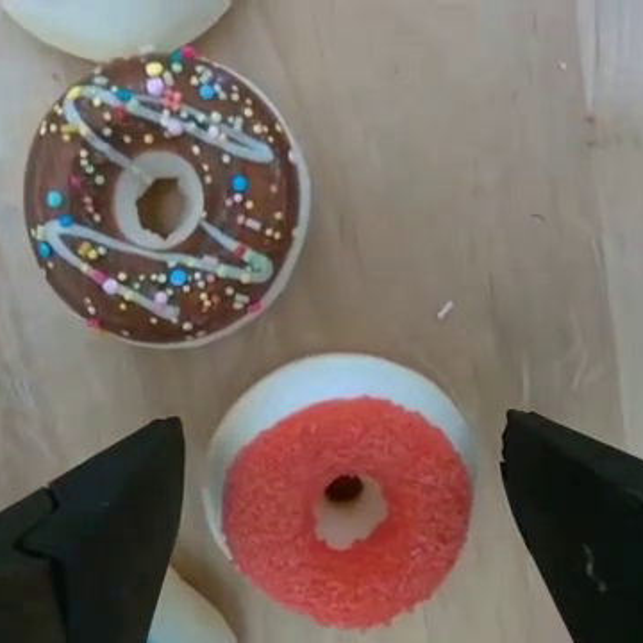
To grab the brown donut seen at (168,199), should the gripper move toward the left or right side of the image?
A) left
B) right
Answer: A) left
Suppose someone mistakenly exchanged the positions of the small red donut seen at (347,506) and the brown donut seen at (168,199). Would the small red donut seen at (347,506) end up on the right or left of the brown donut seen at (168,199) from this camera's view?
A) left
B) right
Answer: A) left
If the image is revealed gradually from the bottom up, which of the small red donut seen at (347,506) or the brown donut seen at (168,199) appears first?
A) the small red donut
B) the brown donut
Answer: A) the small red donut
A curtain is raised over the photo from its bottom edge. Which of the small red donut seen at (347,506) or the brown donut seen at (168,199) gets covered first?
A) the brown donut
B) the small red donut
Answer: B) the small red donut
